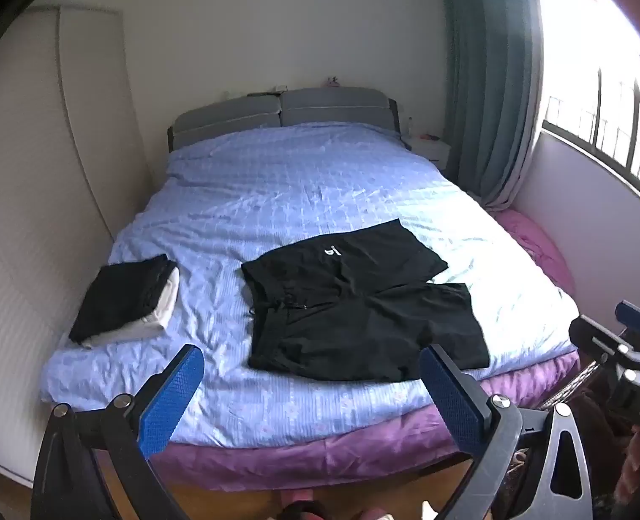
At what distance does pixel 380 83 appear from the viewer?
186.2 cm

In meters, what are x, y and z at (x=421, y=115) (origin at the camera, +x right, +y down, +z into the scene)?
(0.976, -1.389, 2.062)

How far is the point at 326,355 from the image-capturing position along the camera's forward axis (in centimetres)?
48.7

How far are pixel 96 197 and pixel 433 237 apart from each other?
2.061 m

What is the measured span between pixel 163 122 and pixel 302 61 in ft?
4.408

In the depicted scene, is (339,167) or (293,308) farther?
(339,167)

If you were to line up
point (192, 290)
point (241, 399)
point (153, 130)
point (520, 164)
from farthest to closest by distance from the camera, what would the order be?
point (153, 130), point (520, 164), point (192, 290), point (241, 399)

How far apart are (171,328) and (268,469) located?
409mm

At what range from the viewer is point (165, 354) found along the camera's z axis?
0.506 meters

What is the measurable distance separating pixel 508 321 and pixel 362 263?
0.428m

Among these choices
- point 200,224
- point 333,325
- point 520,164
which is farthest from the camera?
point 520,164

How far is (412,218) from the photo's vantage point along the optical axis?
2.893 ft

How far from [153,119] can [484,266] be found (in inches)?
104.83

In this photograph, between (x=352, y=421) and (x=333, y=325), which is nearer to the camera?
(x=352, y=421)

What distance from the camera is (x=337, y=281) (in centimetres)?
64.2

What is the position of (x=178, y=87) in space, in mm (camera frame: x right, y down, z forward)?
(-1216, -1539, 1646)

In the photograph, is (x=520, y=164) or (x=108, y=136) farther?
(x=108, y=136)

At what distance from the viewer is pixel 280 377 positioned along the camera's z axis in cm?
47.2

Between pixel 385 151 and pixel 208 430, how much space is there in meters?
1.609

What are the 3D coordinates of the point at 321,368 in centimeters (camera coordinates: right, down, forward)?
(0.3, 20.8, 46.7)

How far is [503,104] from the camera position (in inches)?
46.72

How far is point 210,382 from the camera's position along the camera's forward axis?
0.462m

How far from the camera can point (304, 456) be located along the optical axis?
0.388 meters
